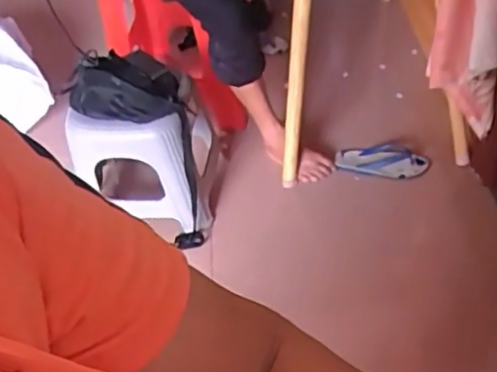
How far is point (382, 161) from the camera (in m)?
1.57
